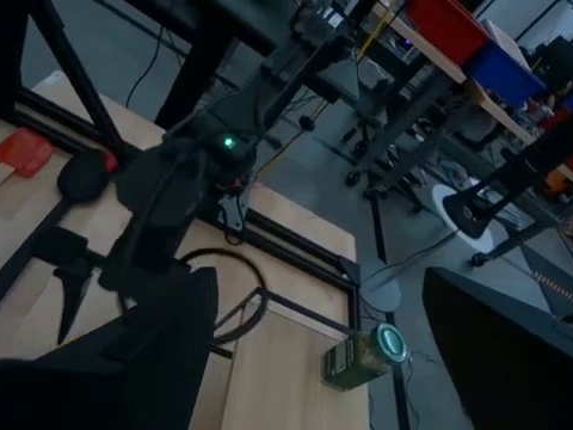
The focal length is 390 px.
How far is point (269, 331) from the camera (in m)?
0.483
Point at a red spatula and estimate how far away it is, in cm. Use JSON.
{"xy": [18, 151], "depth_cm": 59.6}
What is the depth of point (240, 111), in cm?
40.1
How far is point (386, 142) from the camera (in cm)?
261.1
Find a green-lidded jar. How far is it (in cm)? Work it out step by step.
Pixel: (369, 351)
Opposite edges: (351, 336), (372, 379)
Apparent size = √((372 − 351)² + (379 − 336)²) = 48 px
Actual size ≈ 5.2 cm
Depth = focal length × actual size ÷ apparent size = 390 × 5.2 ÷ 48 = 42.2 cm
